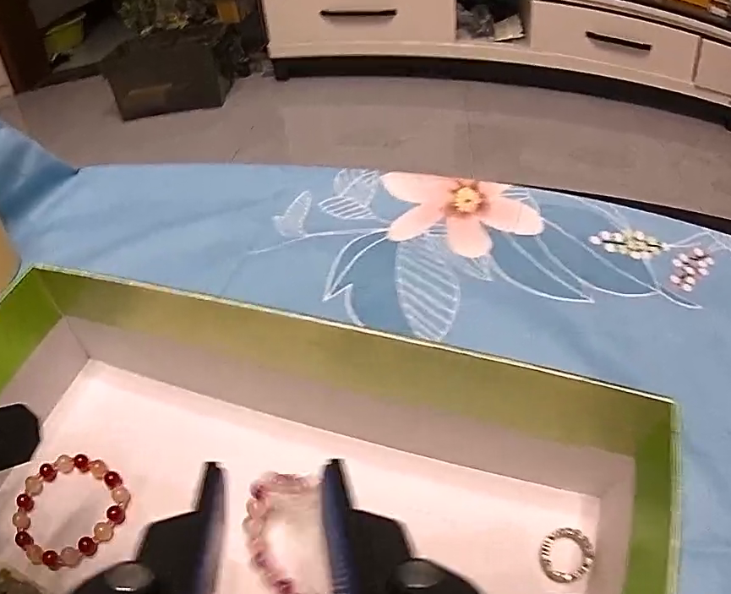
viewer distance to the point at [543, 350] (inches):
10.4
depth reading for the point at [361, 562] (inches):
3.2
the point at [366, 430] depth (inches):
8.5
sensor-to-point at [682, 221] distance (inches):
13.6
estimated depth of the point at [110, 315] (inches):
8.5
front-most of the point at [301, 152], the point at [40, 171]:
point at [40, 171]
